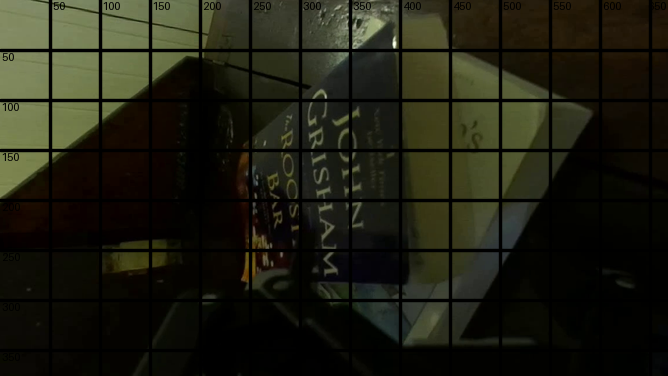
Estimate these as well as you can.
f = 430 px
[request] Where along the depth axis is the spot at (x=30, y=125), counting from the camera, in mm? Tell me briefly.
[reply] 875 mm, roughly.
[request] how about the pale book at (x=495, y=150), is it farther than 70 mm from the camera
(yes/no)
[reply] Yes.
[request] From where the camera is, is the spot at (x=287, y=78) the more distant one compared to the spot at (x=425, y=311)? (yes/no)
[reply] Yes.
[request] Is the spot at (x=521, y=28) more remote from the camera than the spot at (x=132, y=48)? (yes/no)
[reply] No.
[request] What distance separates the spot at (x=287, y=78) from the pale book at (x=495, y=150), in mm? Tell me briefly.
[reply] About 255 mm apart.
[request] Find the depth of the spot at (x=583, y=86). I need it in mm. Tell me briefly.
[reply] Around 162 mm.
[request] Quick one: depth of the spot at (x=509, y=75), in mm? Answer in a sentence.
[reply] The spot at (x=509, y=75) sits about 171 mm away.
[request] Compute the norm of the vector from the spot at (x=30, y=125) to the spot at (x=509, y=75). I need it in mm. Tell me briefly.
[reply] Around 979 mm.
